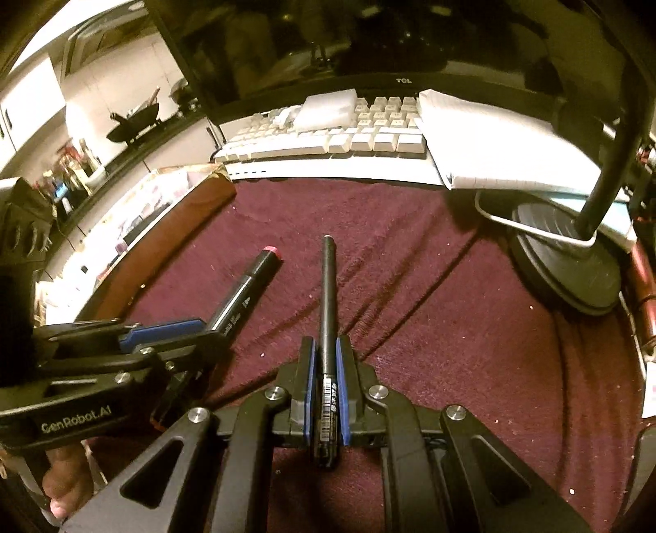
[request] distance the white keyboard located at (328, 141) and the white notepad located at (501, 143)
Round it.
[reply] 7 inches.
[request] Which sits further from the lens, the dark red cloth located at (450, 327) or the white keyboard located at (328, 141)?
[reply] The white keyboard.
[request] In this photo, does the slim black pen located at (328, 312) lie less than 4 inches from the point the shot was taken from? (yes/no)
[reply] No.
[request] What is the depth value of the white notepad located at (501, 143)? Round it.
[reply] 6 inches.
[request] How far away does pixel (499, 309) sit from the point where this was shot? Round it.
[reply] 5 inches.
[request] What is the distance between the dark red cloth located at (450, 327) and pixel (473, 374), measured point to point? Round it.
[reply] 1 inch.
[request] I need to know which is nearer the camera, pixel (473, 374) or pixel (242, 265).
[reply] Pixel (473, 374).
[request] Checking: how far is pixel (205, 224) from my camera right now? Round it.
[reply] 10 inches.
